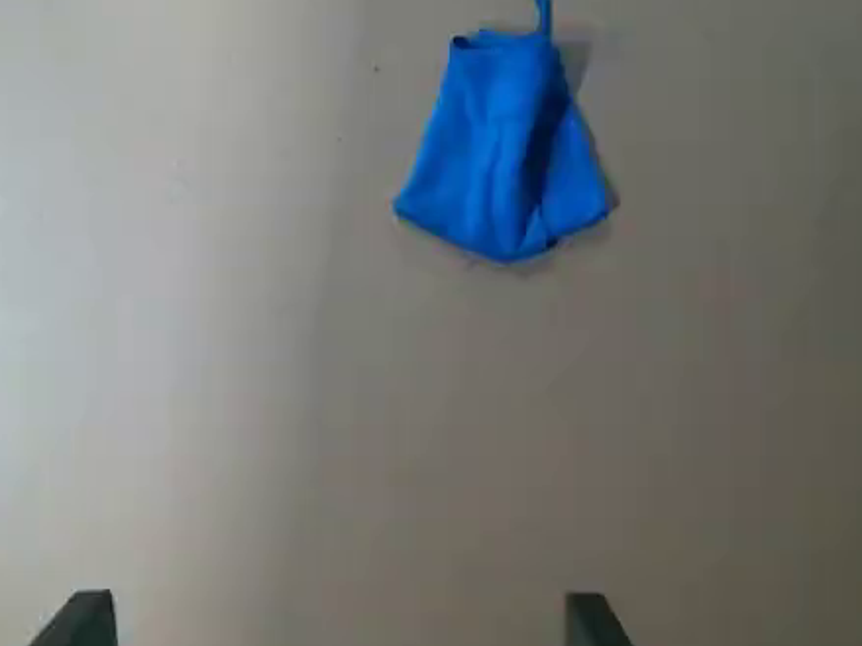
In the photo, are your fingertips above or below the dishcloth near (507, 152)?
below
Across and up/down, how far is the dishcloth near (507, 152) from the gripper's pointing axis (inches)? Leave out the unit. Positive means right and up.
3.6, 5.4
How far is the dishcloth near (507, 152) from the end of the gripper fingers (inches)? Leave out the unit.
17.1
